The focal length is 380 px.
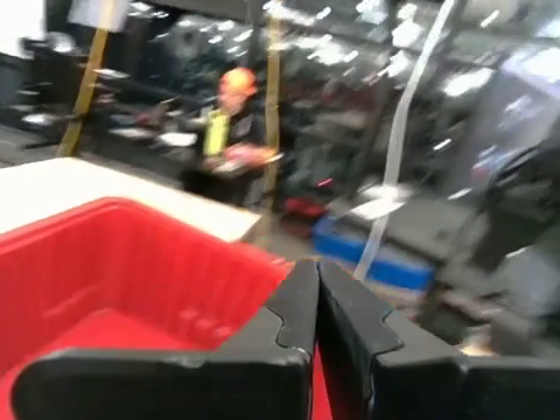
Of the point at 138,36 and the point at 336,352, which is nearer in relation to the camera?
the point at 336,352

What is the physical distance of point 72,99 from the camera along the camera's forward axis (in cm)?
204.0

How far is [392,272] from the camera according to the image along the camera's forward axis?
271.0cm

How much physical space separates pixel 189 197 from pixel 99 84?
127.2cm

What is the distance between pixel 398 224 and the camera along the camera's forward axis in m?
1.10

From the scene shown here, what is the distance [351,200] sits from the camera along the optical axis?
1186mm

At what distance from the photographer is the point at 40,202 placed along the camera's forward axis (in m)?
0.93

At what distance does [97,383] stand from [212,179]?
2.27 metres

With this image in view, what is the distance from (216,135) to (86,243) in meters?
1.80

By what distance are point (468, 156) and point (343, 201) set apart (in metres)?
0.37

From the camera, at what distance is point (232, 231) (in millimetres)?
1066

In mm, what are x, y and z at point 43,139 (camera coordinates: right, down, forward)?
(-1419, -424, 2218)

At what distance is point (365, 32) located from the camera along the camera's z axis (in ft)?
9.35

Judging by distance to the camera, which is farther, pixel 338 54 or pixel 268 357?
pixel 338 54

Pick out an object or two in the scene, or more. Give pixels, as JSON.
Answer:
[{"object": "person", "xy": [232, 105]}]

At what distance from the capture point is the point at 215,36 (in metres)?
2.75

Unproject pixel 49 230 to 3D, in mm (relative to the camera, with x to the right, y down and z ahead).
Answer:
(-283, 25, 453)

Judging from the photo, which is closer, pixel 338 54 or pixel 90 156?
pixel 90 156
